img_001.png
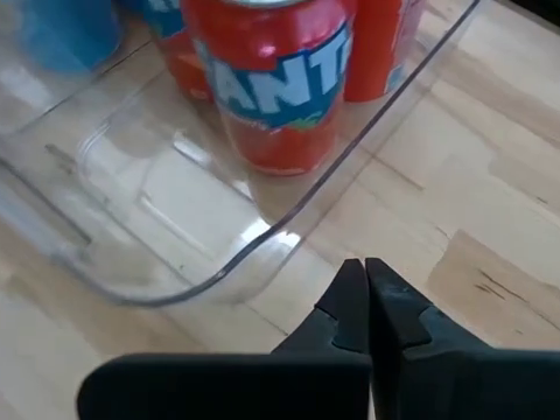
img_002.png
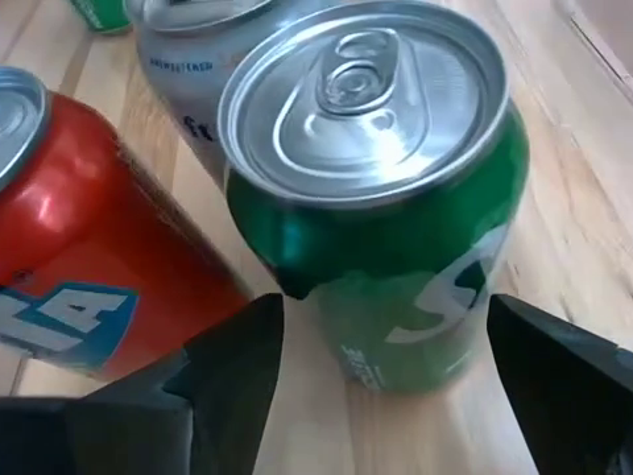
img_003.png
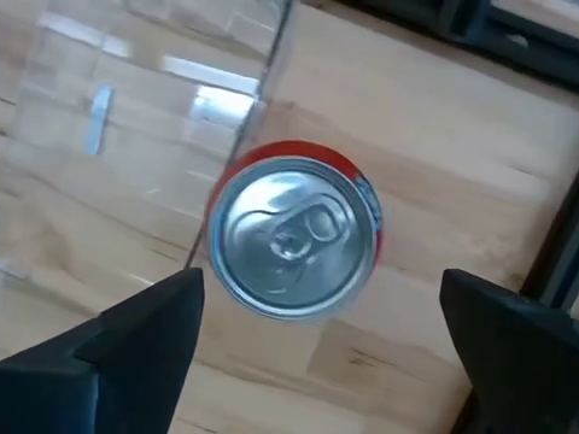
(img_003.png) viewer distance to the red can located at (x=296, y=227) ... 13 centimeters.
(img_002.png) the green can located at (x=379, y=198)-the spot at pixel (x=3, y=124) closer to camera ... The green can located at (x=379, y=198).
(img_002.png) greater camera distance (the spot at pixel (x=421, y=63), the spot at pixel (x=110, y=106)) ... The spot at pixel (x=110, y=106).
